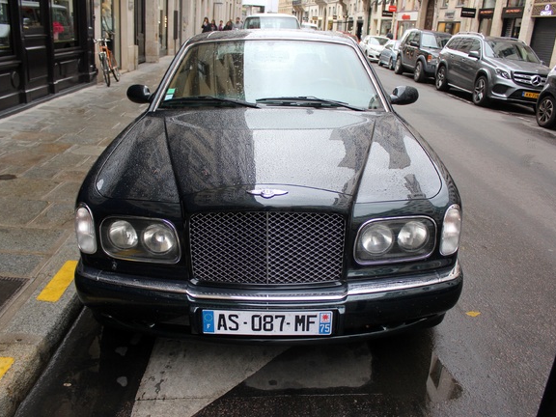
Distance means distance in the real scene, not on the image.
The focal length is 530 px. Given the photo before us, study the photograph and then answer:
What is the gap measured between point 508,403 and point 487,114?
11282mm

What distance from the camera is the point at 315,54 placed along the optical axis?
4.04 metres

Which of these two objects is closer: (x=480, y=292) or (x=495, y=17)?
(x=480, y=292)

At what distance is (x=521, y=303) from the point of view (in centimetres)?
359

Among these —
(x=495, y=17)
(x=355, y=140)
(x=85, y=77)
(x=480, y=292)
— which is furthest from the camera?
(x=495, y=17)

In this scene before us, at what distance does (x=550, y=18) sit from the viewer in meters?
24.5

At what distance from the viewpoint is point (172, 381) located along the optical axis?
2.63 meters

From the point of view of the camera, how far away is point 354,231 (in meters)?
2.35

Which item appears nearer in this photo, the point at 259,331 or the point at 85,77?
the point at 259,331

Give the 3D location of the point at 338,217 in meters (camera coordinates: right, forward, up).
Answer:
(0.27, 2.33, -0.04)

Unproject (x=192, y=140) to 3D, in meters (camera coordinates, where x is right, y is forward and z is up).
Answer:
(-0.47, 2.90, 0.38)

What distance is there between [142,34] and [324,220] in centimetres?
1934

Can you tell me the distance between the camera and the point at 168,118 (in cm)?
337

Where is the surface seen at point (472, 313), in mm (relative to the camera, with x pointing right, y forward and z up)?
(1255, 3410, -676)

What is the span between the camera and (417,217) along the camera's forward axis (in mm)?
2426

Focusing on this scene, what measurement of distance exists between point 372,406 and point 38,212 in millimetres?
3300

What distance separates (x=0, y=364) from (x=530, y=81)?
1323 centimetres

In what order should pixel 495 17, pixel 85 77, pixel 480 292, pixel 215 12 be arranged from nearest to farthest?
pixel 480 292
pixel 85 77
pixel 495 17
pixel 215 12

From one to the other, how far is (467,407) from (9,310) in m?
2.53

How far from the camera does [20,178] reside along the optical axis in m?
5.33

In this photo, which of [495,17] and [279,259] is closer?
[279,259]

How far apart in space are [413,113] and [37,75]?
7.74 m

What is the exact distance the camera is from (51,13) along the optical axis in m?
10.1
